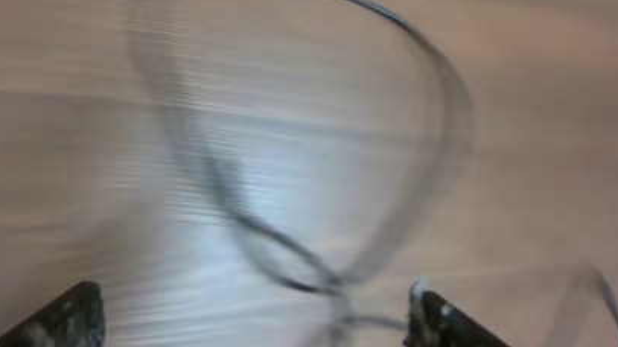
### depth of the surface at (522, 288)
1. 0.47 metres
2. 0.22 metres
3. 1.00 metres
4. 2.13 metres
1.

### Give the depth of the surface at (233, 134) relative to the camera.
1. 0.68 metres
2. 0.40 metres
2.

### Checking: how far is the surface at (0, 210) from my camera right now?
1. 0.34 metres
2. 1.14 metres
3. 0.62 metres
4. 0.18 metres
1.

